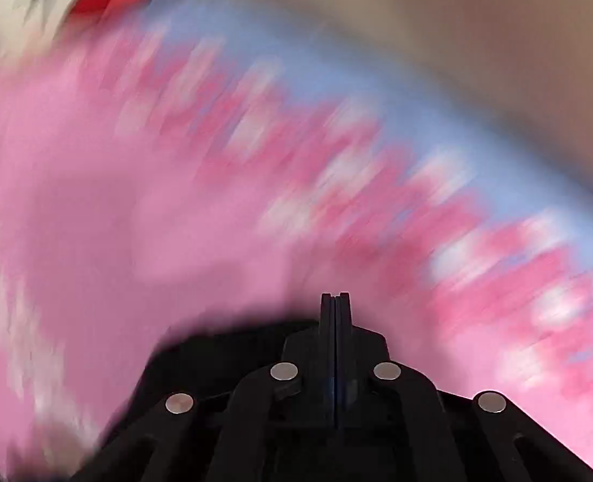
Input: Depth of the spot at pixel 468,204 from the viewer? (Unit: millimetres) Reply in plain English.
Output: Maybe 208 mm.
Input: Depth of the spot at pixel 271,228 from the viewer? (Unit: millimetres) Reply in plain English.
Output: Maybe 213 mm.
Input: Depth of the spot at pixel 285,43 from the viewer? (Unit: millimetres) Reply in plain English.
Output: Maybe 298 mm.
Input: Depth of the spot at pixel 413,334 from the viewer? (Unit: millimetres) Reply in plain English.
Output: Maybe 177 mm.
